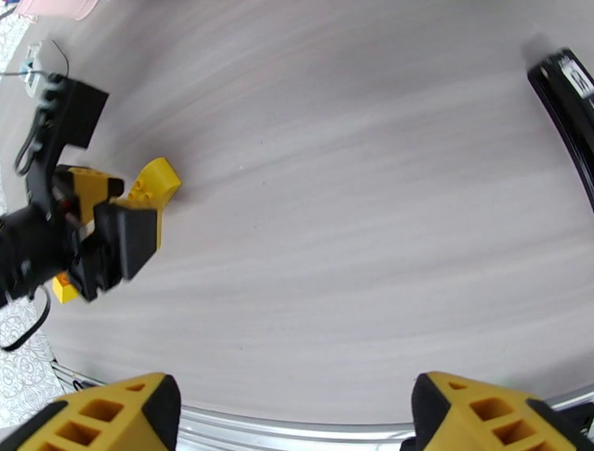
What's the range from the camera to the spot at column 492, row 205? -> roughly 17.8 cm
Please determine how far apart the spot at column 399, row 31 and the spot at column 574, row 232 are. -> roughly 17.2 cm
Checking: how far is the spot at column 220, row 284 from the spot at column 492, row 205? -> roughly 21.8 cm
Looking at this photo, what's the depth of the spot at column 220, row 284? -> roughly 27.7 cm
